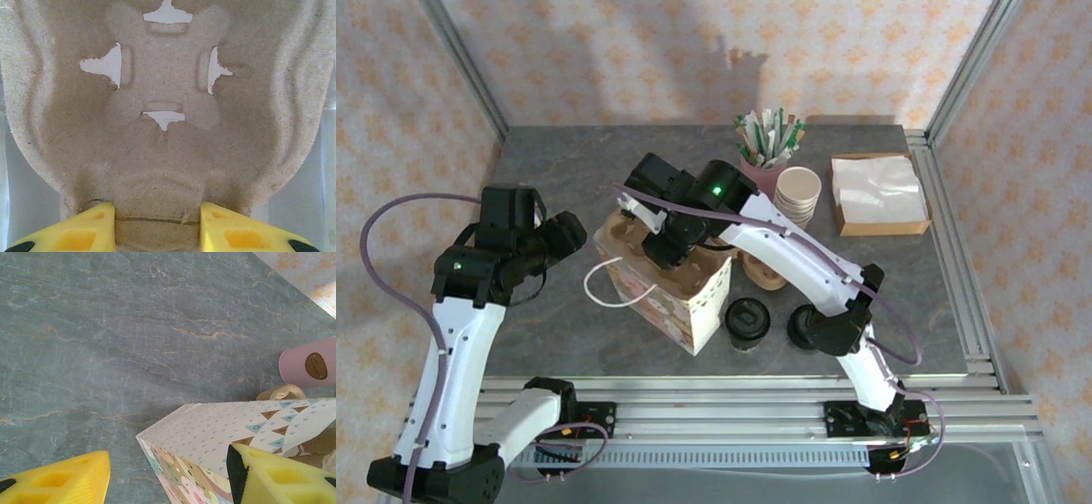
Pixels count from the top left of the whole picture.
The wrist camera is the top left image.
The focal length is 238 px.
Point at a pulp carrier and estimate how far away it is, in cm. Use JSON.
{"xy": [162, 151], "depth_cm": 9.9}
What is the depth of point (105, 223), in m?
0.07
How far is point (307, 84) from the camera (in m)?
0.08
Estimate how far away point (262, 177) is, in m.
0.09
